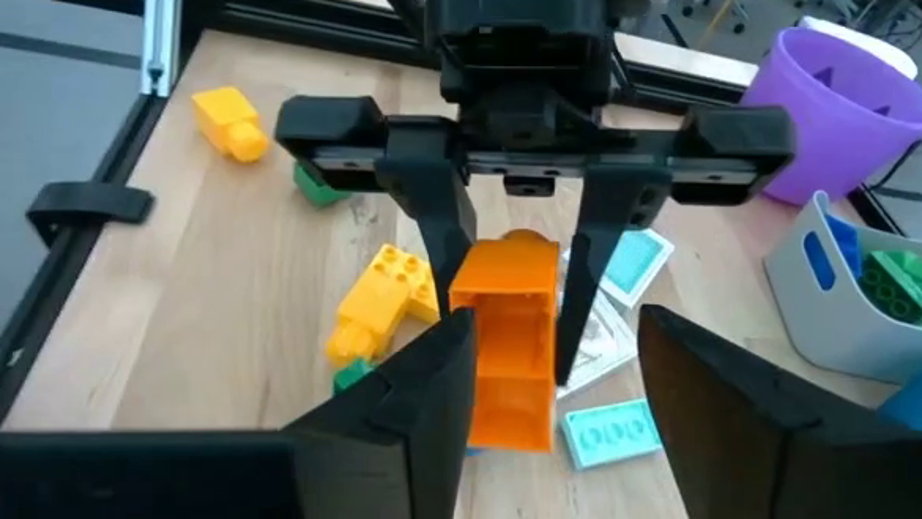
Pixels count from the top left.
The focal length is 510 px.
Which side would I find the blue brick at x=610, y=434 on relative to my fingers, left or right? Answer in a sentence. Compared with the jaws, the blue brick at x=610, y=434 is off to the right.
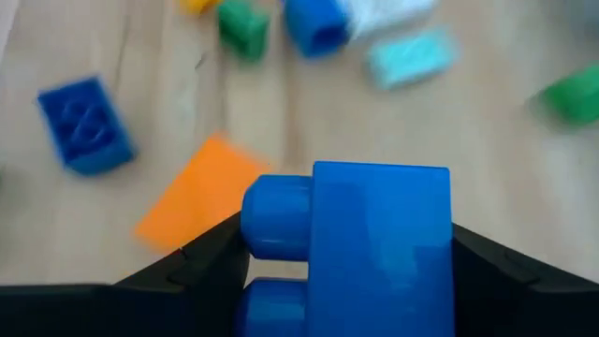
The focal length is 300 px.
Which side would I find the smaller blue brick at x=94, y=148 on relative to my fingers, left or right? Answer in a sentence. Compared with the jaws, the smaller blue brick at x=94, y=148 is off to the left.
